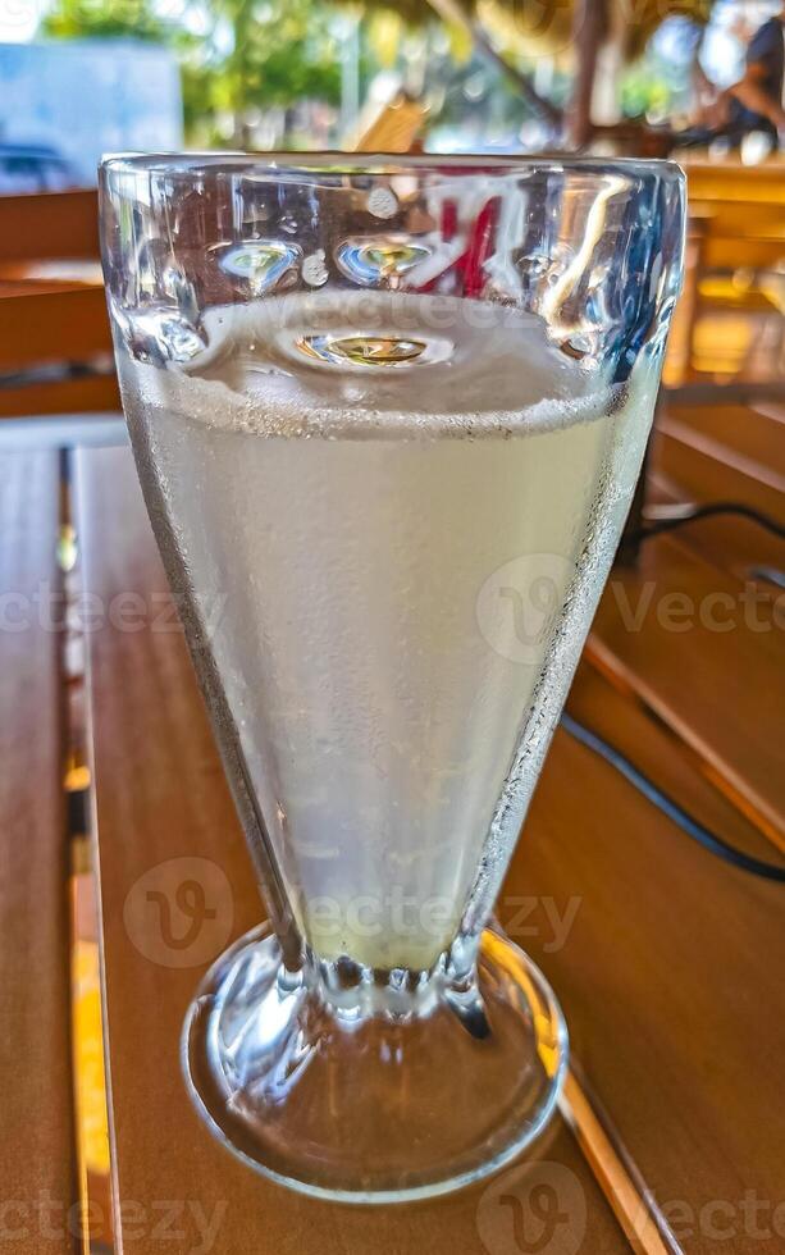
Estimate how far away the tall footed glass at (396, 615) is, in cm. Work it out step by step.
Edge pixels: (389, 153), (389, 1201)
Actual span ≈ 16.4 cm
Span in pixels = 1201 - 153 = 1048 px
Focal length ≈ 1010 px
Distance = focal length · actual span / span in pixels = 1010 · 16.4 / 1048 = 15.8 cm
